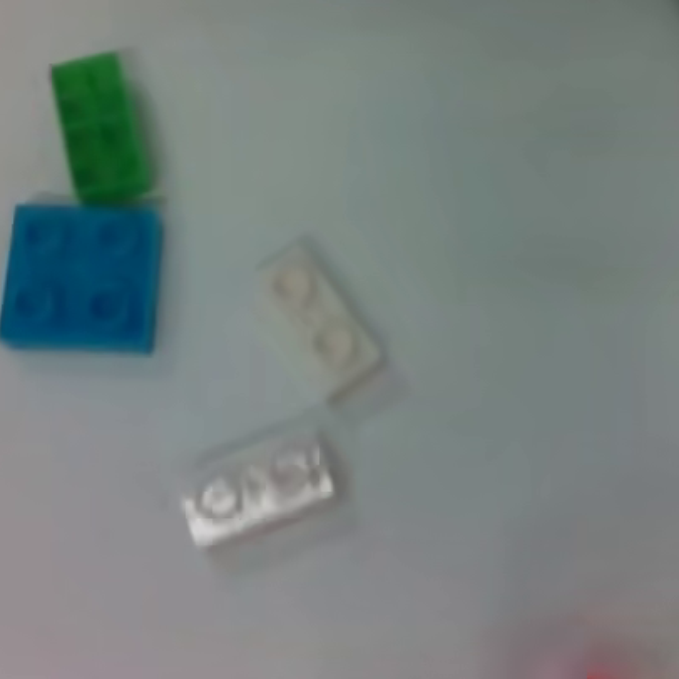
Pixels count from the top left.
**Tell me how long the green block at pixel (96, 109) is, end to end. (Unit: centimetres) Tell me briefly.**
Roughly 3.4 centimetres at its longest.

